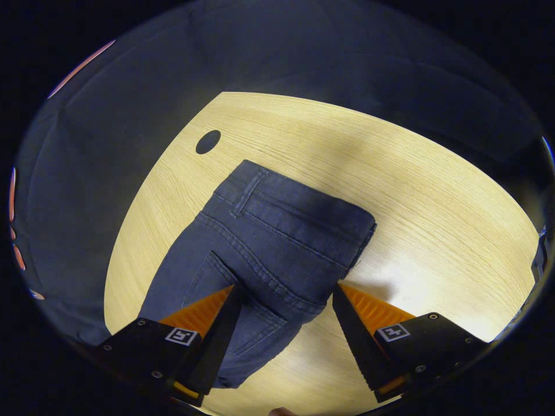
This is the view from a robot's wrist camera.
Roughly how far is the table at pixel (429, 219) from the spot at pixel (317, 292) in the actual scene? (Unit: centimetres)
12.4 centimetres.
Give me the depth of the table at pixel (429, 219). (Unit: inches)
4.9 inches.
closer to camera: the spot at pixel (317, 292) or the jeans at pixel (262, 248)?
The spot at pixel (317, 292).
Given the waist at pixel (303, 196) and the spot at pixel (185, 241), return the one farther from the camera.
The spot at pixel (185, 241).
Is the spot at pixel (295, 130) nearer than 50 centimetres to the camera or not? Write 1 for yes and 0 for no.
1
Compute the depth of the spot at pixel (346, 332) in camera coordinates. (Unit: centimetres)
9.6 centimetres.
